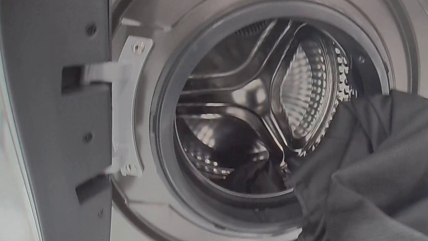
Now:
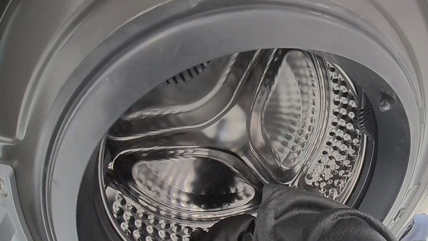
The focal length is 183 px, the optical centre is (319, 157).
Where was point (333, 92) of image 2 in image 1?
[338, 75]
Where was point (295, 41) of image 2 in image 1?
[308, 14]
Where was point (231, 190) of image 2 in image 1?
[250, 150]
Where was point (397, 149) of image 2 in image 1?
[375, 94]
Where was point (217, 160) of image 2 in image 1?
[245, 120]
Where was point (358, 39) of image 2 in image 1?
[336, 15]
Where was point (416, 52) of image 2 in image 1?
[378, 26]
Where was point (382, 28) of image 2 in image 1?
[351, 11]
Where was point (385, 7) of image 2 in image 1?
[354, 1]
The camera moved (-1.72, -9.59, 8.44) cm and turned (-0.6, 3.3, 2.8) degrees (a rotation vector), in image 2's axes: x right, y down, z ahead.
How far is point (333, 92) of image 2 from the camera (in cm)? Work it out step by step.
Match in image 1: (338, 75)
Lens distortion: too large to triangulate
Depth: about 42.9 cm
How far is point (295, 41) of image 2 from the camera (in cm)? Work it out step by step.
Match in image 1: (308, 14)
Lens distortion: too large to triangulate
Depth: about 6.3 cm
